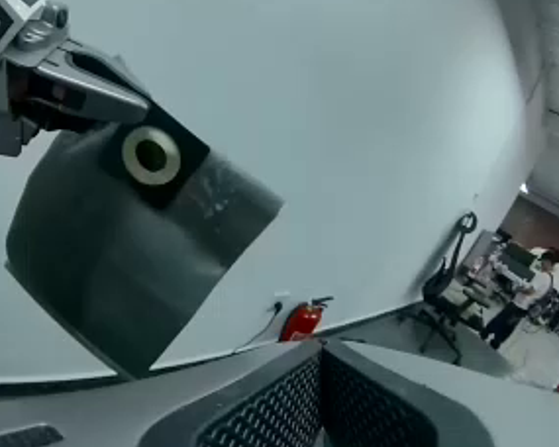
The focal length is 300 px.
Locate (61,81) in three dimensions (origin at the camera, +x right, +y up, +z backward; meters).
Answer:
(-0.198, 0.120, -0.221)

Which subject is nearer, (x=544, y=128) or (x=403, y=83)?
(x=403, y=83)

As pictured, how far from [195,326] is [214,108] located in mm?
832

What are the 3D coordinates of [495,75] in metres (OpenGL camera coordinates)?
(1.227, 0.847, -1.292)

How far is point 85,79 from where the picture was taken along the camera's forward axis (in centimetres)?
23.6

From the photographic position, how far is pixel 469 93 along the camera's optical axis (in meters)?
1.25

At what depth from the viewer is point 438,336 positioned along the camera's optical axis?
240.2 cm

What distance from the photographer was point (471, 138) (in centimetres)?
152.3

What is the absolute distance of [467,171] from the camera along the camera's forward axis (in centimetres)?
174.7

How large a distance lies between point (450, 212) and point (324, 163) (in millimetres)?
1457

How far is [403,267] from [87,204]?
2.04 metres

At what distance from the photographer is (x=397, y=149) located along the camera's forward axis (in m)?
1.19

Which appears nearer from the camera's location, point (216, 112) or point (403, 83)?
point (216, 112)

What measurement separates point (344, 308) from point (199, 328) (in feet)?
3.20

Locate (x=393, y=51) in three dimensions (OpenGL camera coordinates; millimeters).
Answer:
(382, 594, -867)

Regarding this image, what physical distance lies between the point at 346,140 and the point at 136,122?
836 mm

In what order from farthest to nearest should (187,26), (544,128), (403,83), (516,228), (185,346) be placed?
1. (516,228)
2. (544,128)
3. (185,346)
4. (403,83)
5. (187,26)

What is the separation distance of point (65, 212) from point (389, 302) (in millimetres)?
2332

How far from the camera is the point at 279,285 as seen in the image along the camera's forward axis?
1.28m

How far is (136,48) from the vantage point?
0.54 m

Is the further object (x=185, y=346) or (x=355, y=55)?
(x=185, y=346)

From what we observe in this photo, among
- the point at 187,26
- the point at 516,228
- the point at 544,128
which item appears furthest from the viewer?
the point at 516,228

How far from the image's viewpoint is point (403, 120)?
109.9cm
